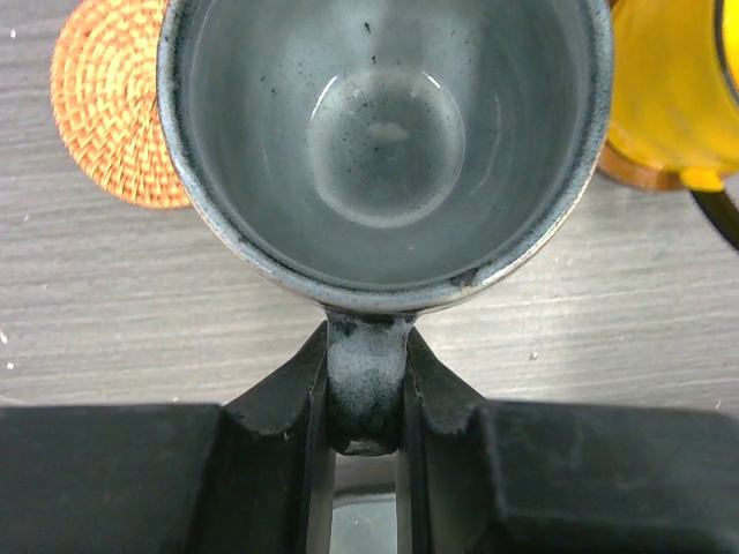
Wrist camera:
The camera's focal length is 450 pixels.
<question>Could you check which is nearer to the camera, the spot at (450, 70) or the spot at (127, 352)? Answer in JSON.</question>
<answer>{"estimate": "spot at (450, 70)"}</answer>
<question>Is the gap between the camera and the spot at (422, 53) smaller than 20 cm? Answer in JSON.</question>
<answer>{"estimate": true}</answer>
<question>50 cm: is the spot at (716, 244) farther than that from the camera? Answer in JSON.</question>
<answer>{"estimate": false}</answer>
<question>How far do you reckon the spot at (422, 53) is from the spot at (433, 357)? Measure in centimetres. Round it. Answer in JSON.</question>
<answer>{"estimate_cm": 8}</answer>
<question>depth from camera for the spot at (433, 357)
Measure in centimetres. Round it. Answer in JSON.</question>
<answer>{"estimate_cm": 11}</answer>
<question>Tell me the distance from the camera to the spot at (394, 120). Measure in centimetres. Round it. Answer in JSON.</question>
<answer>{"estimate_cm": 13}</answer>
